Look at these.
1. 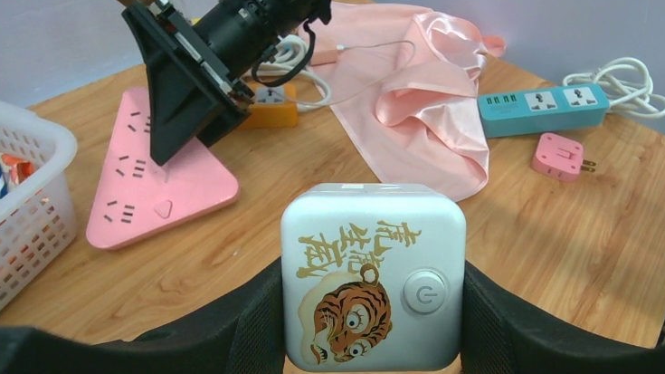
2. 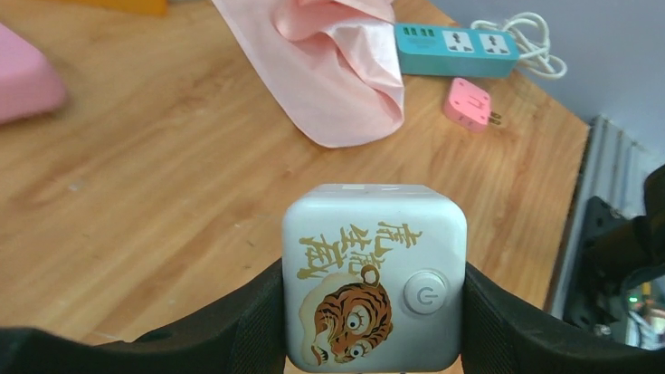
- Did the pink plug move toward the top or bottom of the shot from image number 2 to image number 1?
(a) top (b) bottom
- (b)
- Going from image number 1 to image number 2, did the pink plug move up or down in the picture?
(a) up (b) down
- (a)
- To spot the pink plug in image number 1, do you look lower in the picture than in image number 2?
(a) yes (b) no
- (a)
